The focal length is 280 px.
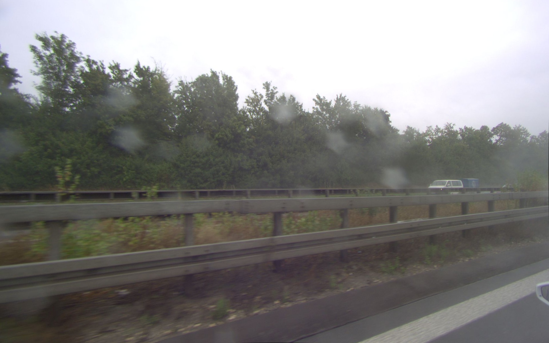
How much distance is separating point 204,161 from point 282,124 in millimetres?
13543

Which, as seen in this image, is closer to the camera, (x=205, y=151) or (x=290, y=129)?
(x=205, y=151)

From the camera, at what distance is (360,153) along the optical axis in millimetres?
43766

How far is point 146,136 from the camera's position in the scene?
29.2 m

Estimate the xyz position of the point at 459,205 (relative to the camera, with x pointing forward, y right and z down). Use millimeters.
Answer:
(8077, 5250, 893)

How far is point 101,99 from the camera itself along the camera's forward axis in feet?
81.1

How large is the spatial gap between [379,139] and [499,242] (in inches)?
1575

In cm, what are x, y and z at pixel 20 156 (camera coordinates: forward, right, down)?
(2204, -2007, -131)

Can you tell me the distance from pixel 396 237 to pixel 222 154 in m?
25.5

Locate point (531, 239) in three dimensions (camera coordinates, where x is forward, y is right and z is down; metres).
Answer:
(7.00, 6.35, 1.57)

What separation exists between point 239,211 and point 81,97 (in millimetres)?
26855

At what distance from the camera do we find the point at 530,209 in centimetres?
815

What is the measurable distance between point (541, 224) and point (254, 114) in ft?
105

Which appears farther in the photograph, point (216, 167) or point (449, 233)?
point (216, 167)

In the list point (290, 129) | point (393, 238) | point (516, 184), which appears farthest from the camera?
point (290, 129)

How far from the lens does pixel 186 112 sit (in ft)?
103

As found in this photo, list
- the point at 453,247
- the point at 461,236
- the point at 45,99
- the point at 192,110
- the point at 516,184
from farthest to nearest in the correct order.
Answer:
1. the point at 192,110
2. the point at 45,99
3. the point at 516,184
4. the point at 461,236
5. the point at 453,247

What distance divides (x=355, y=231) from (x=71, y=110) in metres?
28.2

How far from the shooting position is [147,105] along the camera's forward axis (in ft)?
93.3

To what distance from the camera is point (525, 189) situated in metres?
8.94

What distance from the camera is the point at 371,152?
42.3m

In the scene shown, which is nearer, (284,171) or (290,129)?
(284,171)

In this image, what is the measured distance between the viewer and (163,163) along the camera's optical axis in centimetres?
2733
